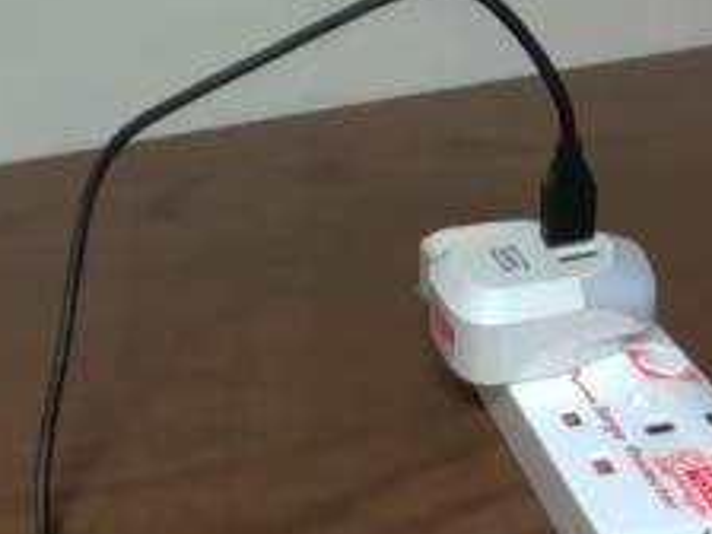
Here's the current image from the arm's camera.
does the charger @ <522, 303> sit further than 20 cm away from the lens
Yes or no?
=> Yes.
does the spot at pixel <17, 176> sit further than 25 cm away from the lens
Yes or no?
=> Yes.
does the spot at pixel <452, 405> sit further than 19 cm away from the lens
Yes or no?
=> Yes.
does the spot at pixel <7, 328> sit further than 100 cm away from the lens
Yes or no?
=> No.
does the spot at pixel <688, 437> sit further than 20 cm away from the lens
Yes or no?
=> Yes.
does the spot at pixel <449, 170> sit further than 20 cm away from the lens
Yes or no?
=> Yes.
